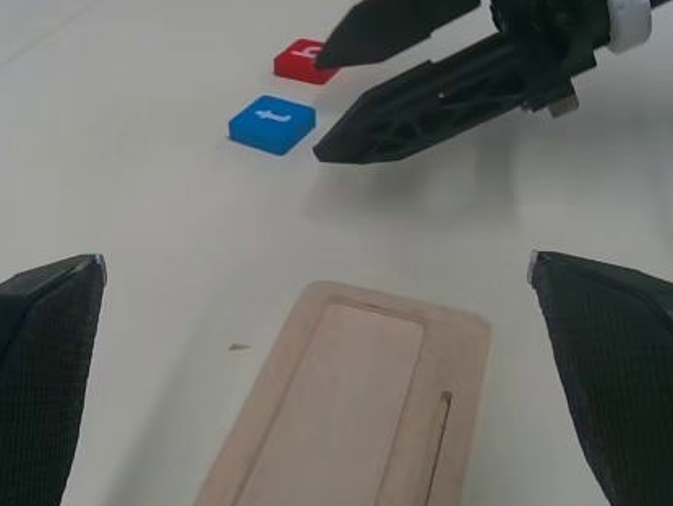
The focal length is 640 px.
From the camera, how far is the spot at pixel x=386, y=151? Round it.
0.22 meters
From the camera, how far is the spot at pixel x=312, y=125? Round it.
0.30 meters
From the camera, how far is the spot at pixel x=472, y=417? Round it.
0.18 meters
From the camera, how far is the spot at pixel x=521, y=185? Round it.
0.26 meters
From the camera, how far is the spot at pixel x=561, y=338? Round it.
0.10 meters
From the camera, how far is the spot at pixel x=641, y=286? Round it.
0.08 meters
